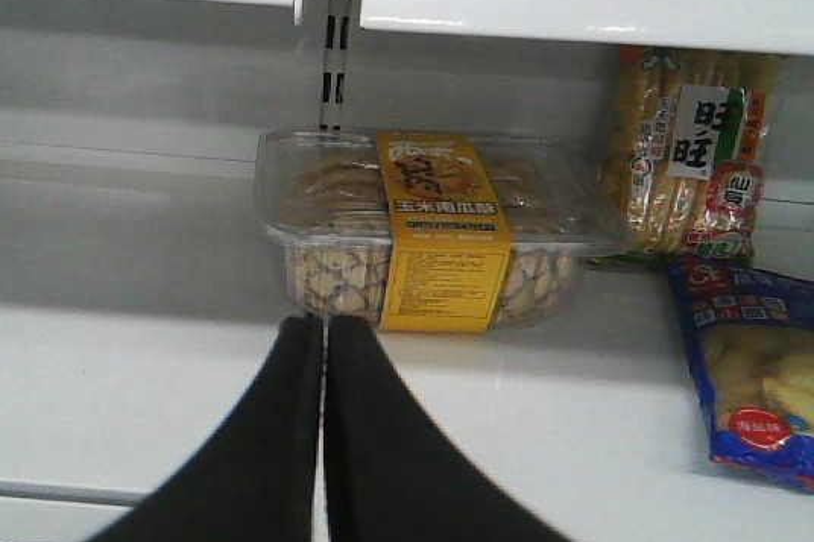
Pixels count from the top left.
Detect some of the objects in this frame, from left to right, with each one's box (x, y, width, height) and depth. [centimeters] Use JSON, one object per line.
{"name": "clear plastic cookie container", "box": [255, 131, 372, 195], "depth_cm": 50.2}
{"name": "yellow snack bag", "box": [601, 47, 177, 211], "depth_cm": 57.2}
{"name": "blue snack bag", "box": [668, 258, 146, 234], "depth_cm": 48.1}

